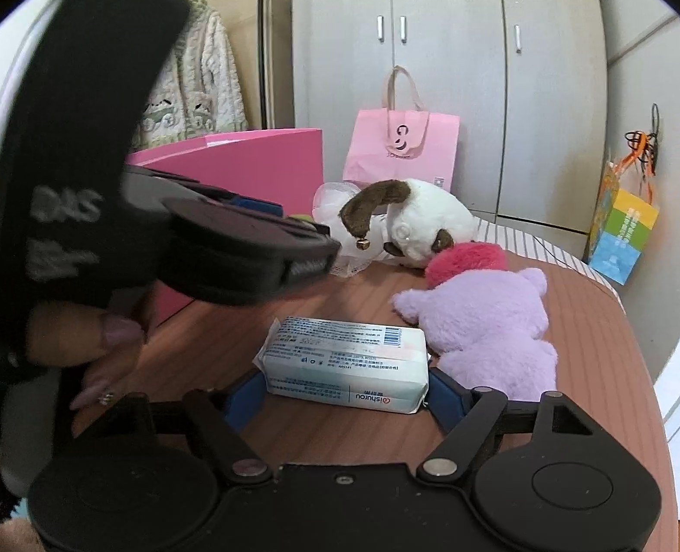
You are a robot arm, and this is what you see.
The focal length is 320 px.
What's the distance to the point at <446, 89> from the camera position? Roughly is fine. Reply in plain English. The estimated depth of the point at <446, 89> from the camera is 0.82 m.
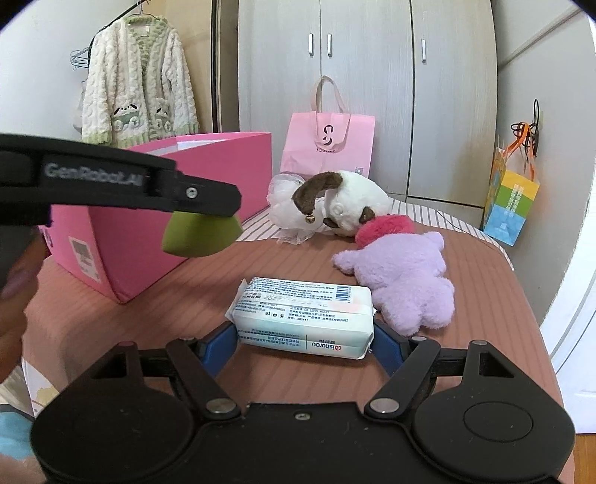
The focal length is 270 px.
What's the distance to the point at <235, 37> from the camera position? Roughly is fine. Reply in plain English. The estimated depth of the point at <235, 37> from the camera is 1.03 m.
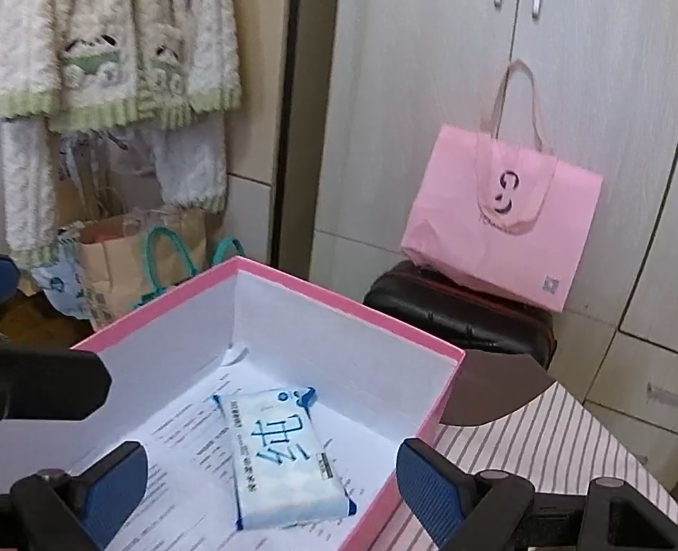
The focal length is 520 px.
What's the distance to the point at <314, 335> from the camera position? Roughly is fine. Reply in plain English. The estimated depth of the point at <314, 335> from the camera is 0.42 m.
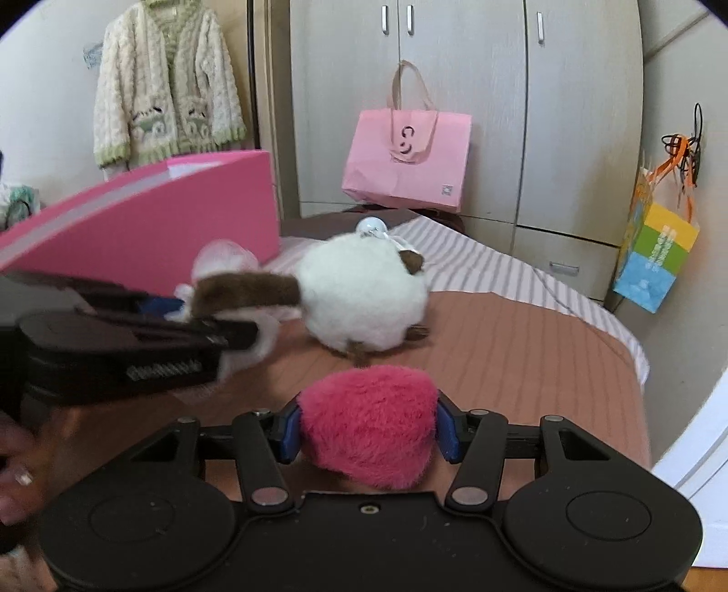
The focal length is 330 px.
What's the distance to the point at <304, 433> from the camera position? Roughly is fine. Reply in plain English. The estimated depth of the point at <304, 433> from the camera is 0.11 m.
